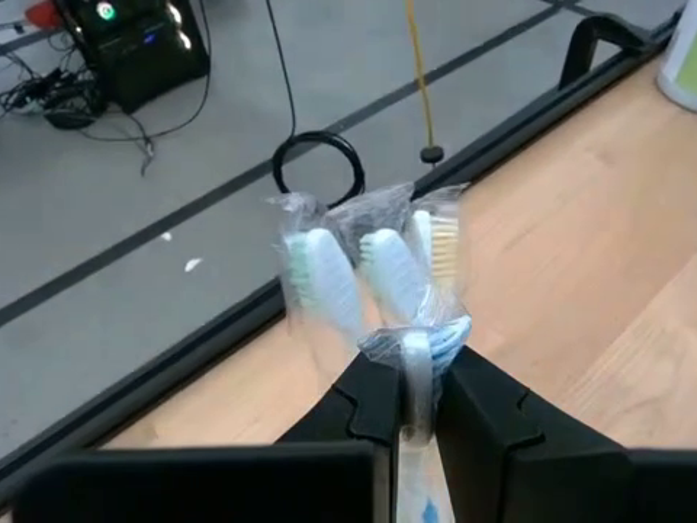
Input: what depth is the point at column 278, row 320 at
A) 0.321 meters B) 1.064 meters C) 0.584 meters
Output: A
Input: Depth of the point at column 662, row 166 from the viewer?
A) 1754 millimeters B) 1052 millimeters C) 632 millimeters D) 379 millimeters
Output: D
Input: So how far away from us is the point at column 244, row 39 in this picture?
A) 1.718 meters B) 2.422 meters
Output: B
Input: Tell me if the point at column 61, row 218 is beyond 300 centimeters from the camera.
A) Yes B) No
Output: B
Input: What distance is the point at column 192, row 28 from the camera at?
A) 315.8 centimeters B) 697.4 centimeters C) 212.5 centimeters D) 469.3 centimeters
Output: C
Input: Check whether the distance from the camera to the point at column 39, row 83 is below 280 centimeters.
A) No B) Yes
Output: B
